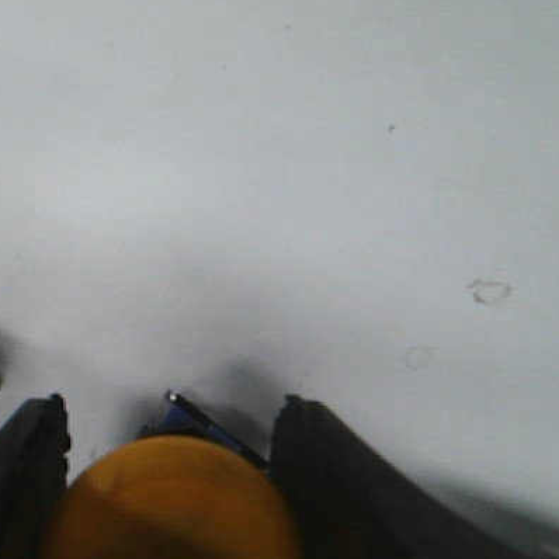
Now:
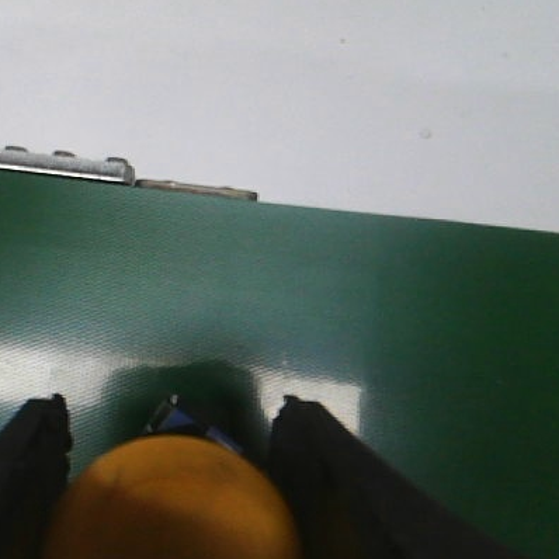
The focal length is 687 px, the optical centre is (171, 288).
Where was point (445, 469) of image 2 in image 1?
out of view
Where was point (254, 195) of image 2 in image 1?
out of view
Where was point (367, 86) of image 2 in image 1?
out of view
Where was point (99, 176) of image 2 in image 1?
out of view
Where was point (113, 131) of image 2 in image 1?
out of view
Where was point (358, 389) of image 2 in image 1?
out of view
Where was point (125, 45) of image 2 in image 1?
out of view
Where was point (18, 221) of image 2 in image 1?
out of view
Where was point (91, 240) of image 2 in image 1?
out of view
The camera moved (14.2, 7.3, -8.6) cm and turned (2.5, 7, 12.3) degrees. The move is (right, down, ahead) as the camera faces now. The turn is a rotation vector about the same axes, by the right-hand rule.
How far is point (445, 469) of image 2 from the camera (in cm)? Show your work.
In image 1: out of view, so can't triangulate
Depth ≈ 16.6 cm
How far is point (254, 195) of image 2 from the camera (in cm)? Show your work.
In image 1: out of view, so can't triangulate
Depth ≈ 18.2 cm
